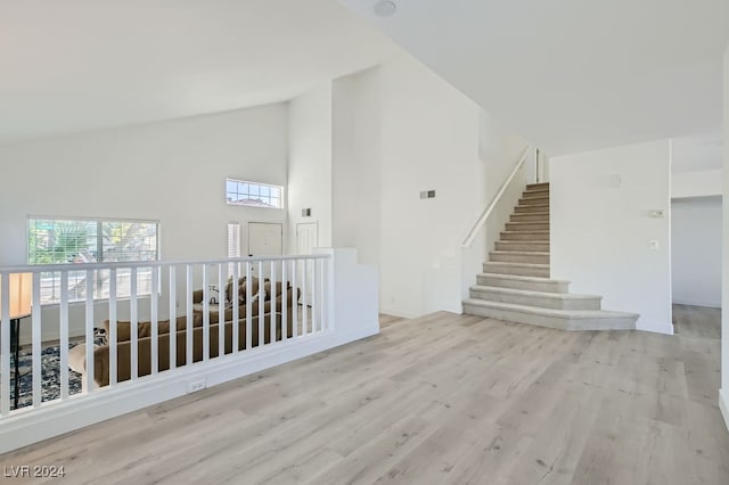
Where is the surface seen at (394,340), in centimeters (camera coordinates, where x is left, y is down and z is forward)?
(-34, 113, 389)

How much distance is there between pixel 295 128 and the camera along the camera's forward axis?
8891 mm

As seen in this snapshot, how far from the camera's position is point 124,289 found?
244 inches

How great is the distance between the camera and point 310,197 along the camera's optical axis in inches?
334

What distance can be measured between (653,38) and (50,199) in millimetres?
7797

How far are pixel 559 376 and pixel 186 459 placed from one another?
9.40 ft

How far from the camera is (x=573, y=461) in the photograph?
179cm

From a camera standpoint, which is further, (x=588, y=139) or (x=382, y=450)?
(x=588, y=139)

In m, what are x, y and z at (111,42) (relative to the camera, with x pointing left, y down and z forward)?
(2.05, -1.62, 2.76)

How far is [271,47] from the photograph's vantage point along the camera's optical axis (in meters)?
4.06

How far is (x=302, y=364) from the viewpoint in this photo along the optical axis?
3.13 meters

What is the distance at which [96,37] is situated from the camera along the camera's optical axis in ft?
8.58

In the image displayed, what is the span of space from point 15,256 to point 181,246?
2.45 meters

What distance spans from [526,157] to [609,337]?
15.5 ft

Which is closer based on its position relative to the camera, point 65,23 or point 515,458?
point 515,458

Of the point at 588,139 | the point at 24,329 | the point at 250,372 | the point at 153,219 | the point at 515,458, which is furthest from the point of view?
the point at 153,219

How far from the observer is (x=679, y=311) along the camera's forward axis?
5926 millimetres

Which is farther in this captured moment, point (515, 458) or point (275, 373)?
point (275, 373)

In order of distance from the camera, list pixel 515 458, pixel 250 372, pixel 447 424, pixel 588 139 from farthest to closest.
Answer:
1. pixel 588 139
2. pixel 250 372
3. pixel 447 424
4. pixel 515 458

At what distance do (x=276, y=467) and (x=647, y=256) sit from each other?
513cm

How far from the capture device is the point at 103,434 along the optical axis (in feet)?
6.48

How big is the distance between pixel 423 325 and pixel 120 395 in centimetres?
341

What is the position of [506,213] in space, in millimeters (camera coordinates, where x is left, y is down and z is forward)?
(-2886, -591, 6934)
